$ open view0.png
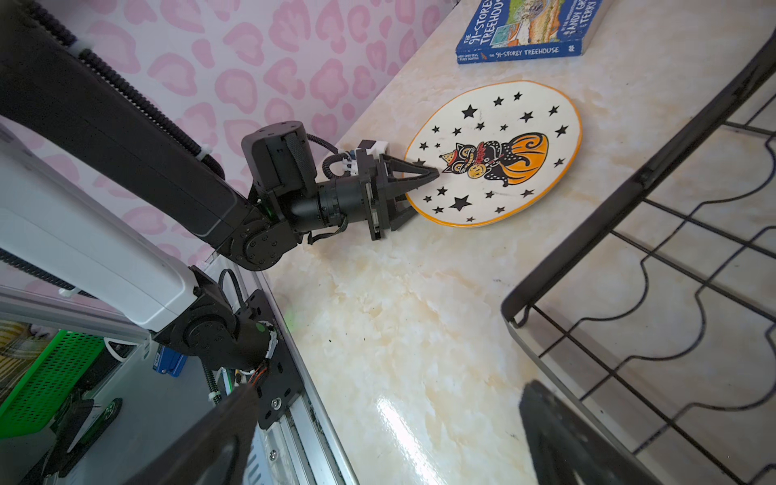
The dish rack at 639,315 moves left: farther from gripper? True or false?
false
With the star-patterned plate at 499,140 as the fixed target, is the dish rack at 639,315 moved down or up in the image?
up
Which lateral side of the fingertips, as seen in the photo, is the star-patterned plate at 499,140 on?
right
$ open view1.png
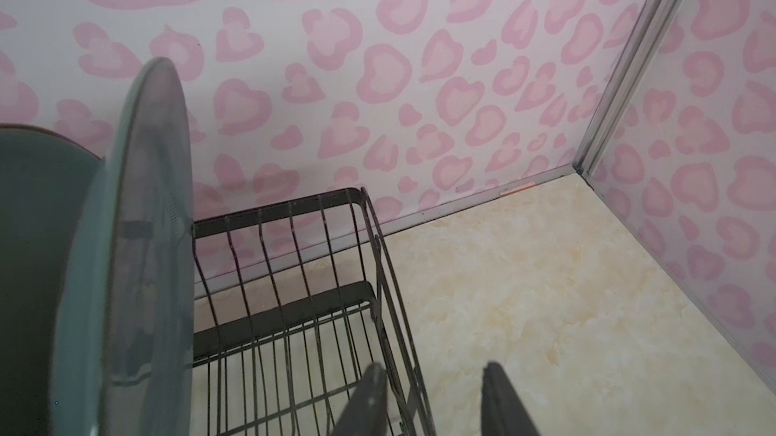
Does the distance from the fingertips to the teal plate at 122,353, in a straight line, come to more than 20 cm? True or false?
false
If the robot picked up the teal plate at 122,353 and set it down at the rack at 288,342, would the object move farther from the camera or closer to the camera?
farther
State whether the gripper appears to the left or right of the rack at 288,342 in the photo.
right
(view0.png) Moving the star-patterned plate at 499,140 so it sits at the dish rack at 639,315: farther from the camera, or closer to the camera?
closer
